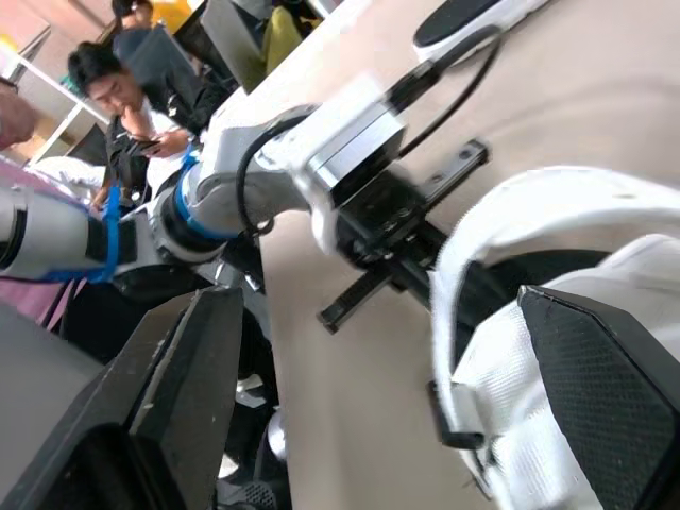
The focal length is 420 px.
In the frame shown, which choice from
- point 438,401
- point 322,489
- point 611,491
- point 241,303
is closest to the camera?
point 611,491

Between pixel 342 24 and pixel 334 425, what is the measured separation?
62.9cm

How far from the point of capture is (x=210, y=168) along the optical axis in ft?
0.90

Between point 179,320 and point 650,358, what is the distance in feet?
0.26

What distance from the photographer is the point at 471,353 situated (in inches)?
6.17

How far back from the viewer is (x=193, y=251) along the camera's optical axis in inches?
12.85

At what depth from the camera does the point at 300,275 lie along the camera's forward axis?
1.146 ft

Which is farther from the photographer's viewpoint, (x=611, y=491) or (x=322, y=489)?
(x=322, y=489)

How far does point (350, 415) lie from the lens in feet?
0.80

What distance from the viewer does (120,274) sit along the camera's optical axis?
32.7 centimetres

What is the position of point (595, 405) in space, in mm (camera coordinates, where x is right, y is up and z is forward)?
(46, -26, 74)

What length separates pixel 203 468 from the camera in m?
0.07

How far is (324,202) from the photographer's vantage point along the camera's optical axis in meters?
0.19

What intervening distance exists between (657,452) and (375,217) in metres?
0.15

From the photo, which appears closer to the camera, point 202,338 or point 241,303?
point 202,338

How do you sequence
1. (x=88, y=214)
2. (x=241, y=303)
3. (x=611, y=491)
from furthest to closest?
(x=88, y=214) → (x=241, y=303) → (x=611, y=491)

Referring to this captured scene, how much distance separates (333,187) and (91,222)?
236 mm

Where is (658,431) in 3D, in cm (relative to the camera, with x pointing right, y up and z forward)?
(4.6, -2.5, 6.0)

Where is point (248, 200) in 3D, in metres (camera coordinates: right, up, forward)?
(-0.062, 0.038, 0.275)

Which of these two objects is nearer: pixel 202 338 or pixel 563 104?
pixel 202 338

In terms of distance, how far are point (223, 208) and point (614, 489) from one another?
260mm

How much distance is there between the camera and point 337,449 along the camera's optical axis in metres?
0.24

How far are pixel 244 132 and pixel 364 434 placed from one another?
8.17 inches
